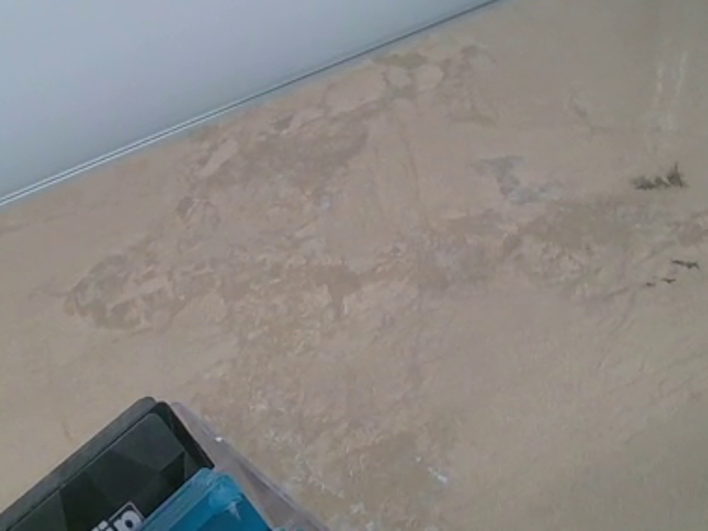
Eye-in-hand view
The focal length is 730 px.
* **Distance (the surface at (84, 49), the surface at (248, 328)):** 0.336 metres
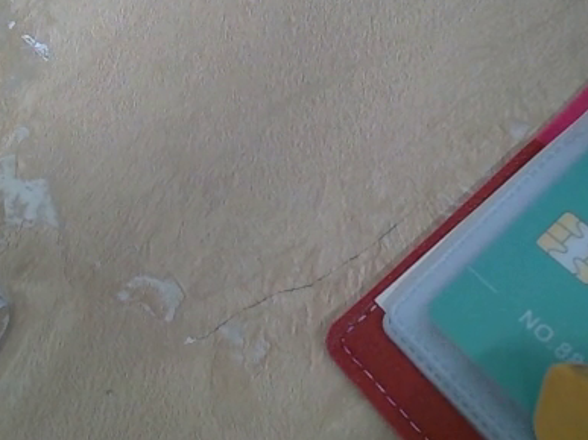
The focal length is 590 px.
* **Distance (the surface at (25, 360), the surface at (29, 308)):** 0.012 metres
